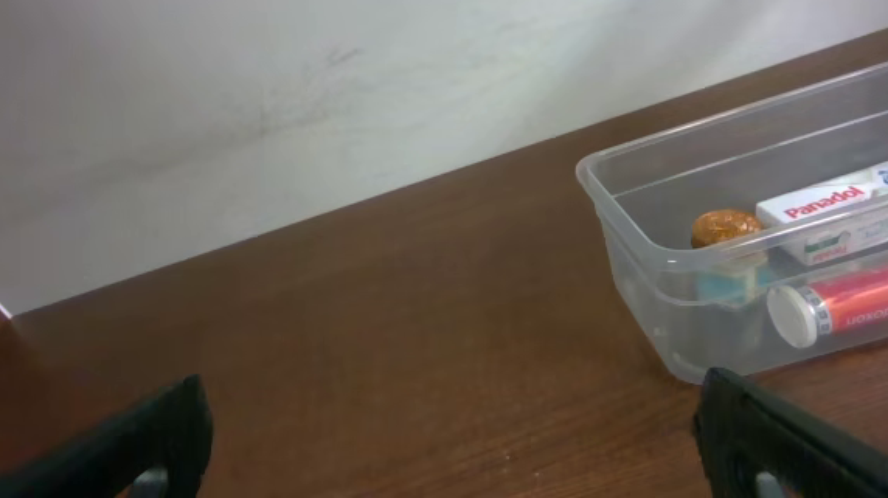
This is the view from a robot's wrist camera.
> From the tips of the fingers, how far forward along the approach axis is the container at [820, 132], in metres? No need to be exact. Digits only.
0.27
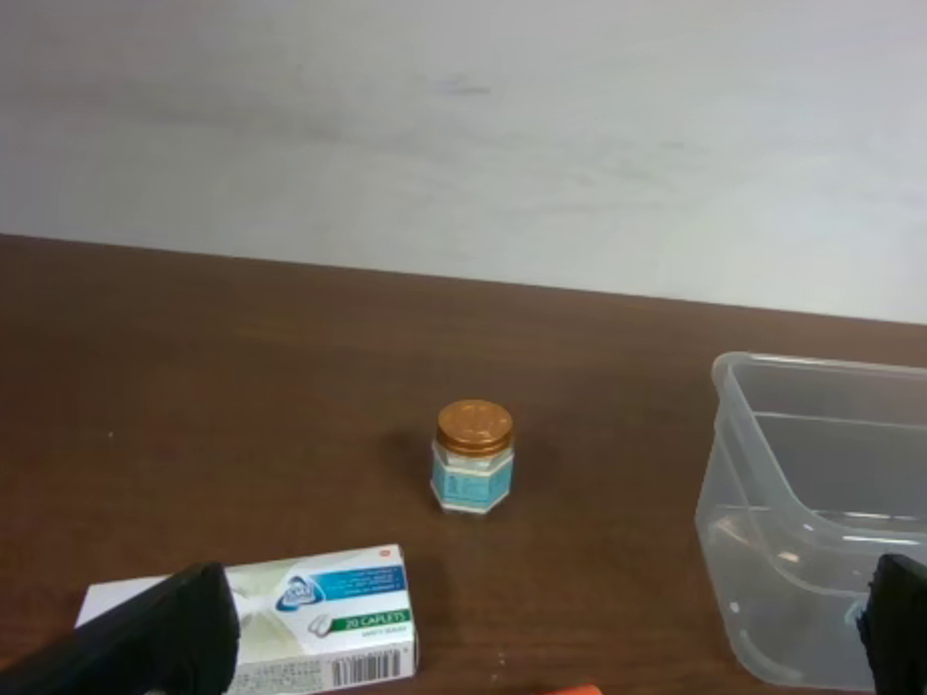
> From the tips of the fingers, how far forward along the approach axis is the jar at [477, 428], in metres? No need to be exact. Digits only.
0.22
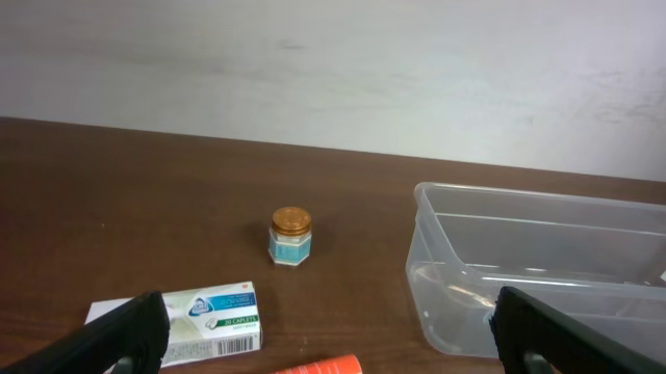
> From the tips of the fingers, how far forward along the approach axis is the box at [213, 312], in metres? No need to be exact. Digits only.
0.12
